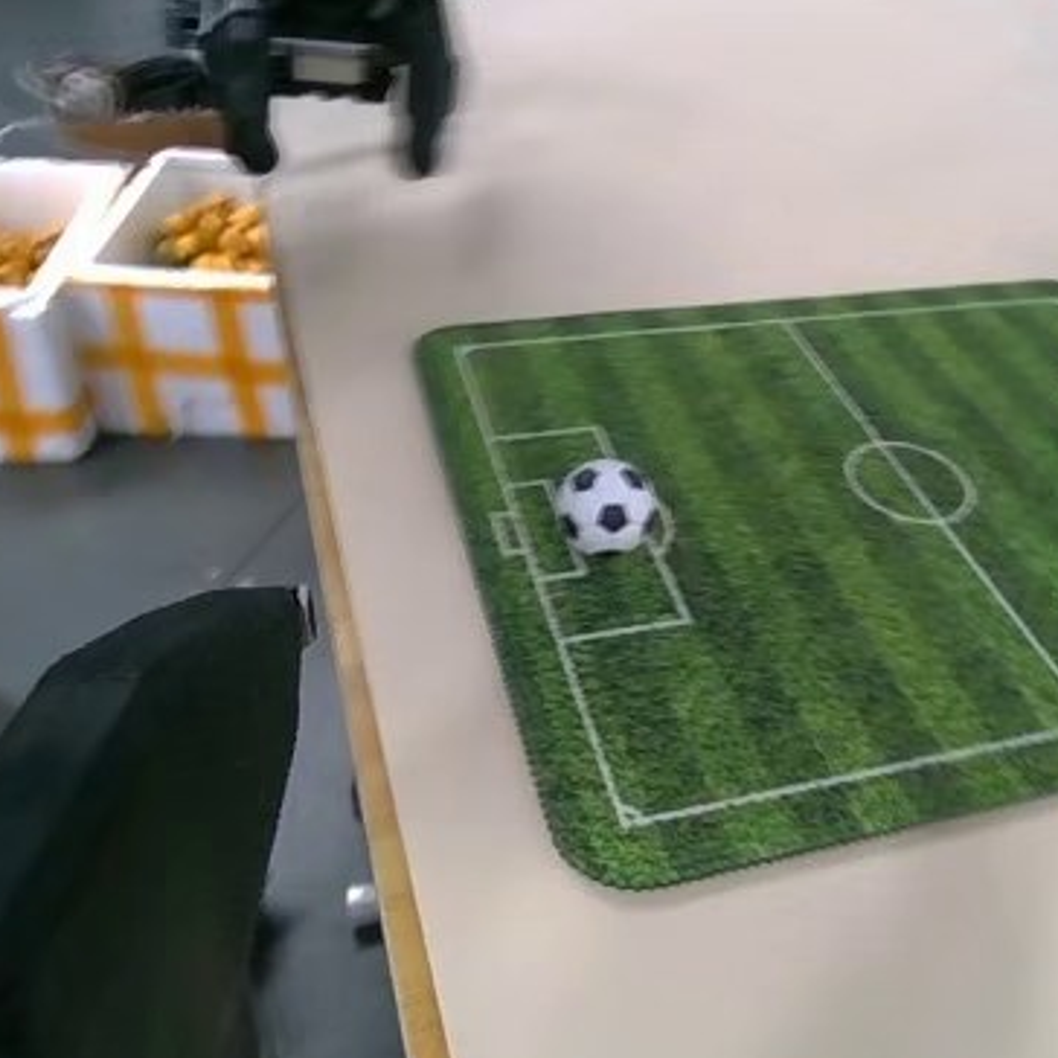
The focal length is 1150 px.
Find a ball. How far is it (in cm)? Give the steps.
Position in the image: (603, 501)
Edge pixels: (556, 507), (658, 507)
Span in the image = 658 − 556 = 102 px
Actual span ≈ 2.4 cm
Distance from the camera = focal length × actual span ÷ span in the image = 1150 × 2.4 ÷ 102 = 27.1 cm
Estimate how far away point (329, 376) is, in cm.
32.3
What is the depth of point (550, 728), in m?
0.229
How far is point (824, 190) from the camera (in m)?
0.458
